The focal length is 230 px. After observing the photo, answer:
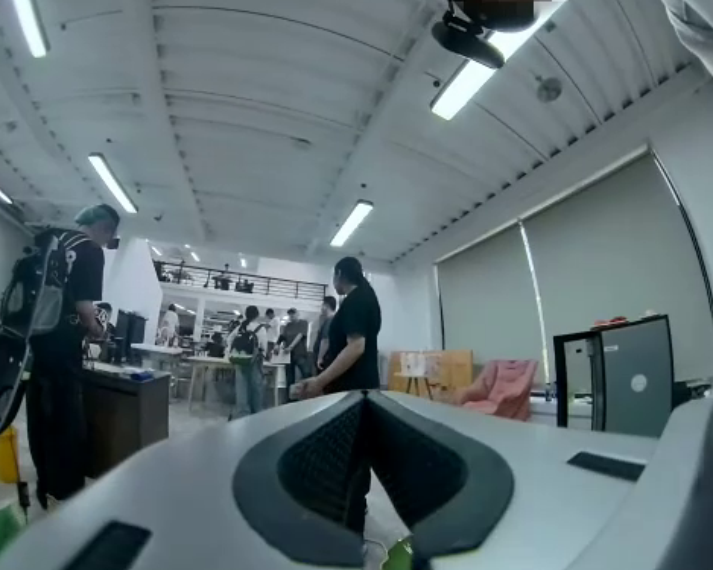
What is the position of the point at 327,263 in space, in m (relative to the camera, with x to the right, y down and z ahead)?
(-0.575, -0.421, 4.513)

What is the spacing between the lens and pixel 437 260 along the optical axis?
377.2cm

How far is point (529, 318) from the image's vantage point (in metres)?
2.430

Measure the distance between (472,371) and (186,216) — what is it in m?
4.864

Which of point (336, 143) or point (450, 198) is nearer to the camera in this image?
point (336, 143)

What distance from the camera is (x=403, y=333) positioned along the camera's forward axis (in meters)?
4.567

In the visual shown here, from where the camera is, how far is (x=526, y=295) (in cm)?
248.6

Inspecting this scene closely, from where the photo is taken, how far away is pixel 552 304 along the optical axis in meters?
2.171

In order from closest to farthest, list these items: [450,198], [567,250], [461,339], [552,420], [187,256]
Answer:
[552,420], [567,250], [450,198], [461,339], [187,256]

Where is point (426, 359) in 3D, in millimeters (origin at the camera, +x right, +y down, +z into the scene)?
(847, 912, 2660)

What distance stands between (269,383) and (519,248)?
4.061 meters

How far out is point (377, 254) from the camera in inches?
185.22

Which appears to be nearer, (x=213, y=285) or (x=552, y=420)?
(x=552, y=420)

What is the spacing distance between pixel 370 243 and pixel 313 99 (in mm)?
2800

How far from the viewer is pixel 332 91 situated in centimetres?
149.8

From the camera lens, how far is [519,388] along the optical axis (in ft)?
6.046

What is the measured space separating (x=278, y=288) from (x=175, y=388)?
9.679 ft

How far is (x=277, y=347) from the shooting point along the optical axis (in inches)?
135.24

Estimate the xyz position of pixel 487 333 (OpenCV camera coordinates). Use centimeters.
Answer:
(186.8, 70.7, 299.1)

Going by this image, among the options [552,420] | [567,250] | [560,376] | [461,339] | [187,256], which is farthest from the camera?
[187,256]

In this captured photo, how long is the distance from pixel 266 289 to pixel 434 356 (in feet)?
12.831

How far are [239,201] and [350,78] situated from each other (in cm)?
222.6

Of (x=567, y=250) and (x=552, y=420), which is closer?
(x=552, y=420)
